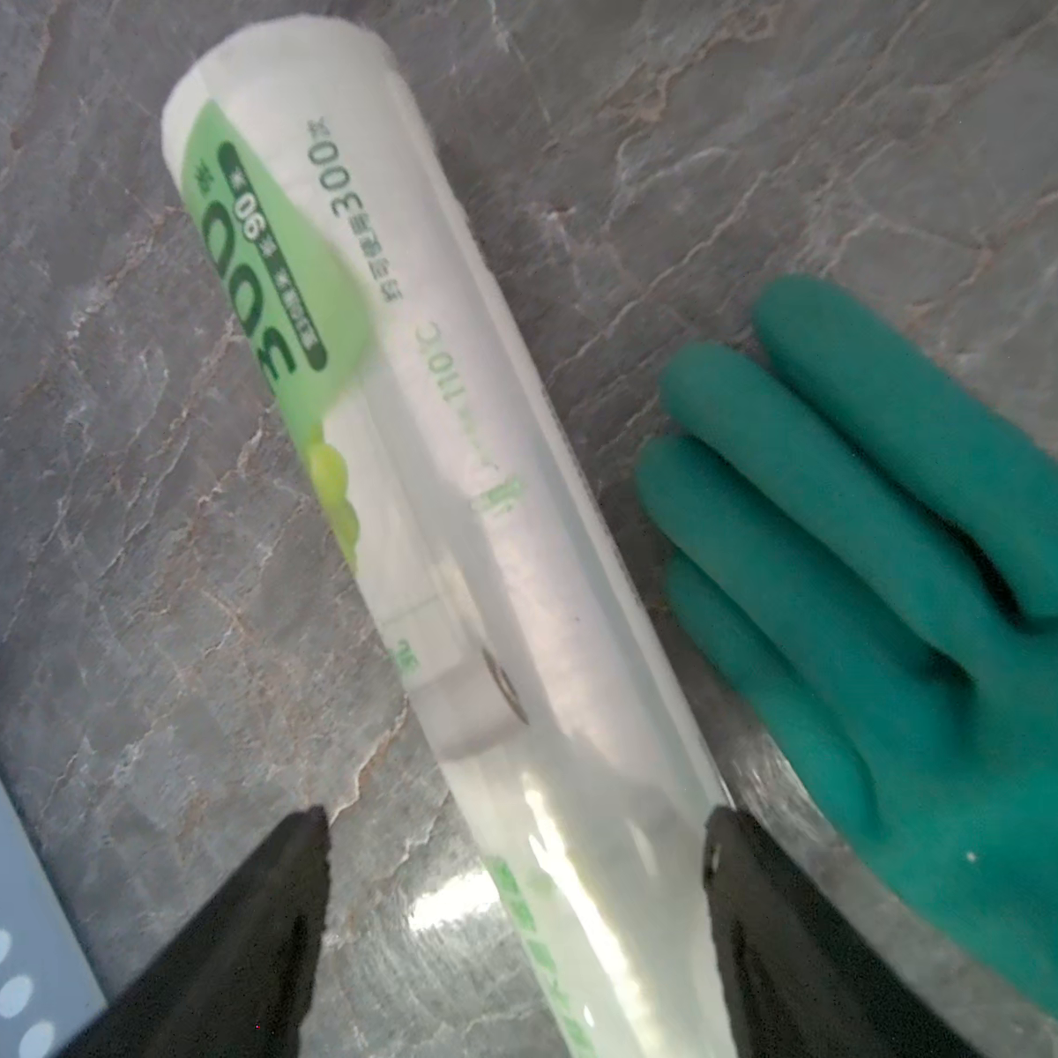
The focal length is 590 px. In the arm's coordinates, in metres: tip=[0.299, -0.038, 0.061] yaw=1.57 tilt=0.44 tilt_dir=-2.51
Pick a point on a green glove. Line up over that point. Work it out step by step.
Green glove: pixel (987, 642)
Spot straight below the gripper: (513, 850)
Gap right in the image ≈ 0.073 m
Gap up in the image ≈ 0.032 m
Image right, in the arm's axes = (cos(yaw), sin(yaw)) = (cos(1.57), sin(1.57)) = (0.001, 1.000)
Image up, in the arm's axes = (-sin(yaw), cos(yaw)) = (-1.000, 0.001)
Move = gap right × image right + gap up × image up = 0.073 × (0.001, 1.000) + 0.032 × (-1.000, 0.001) = (-0.032, 0.073) m
Target = tip + move = (0.299, -0.038) + (-0.032, 0.073) = (0.267, 0.035) m
Distance to move = √((-0.032)² + 0.073²) = 0.080 m
Already lined up (within 0.02 m)? 0.080 ≥ 0.02, so no
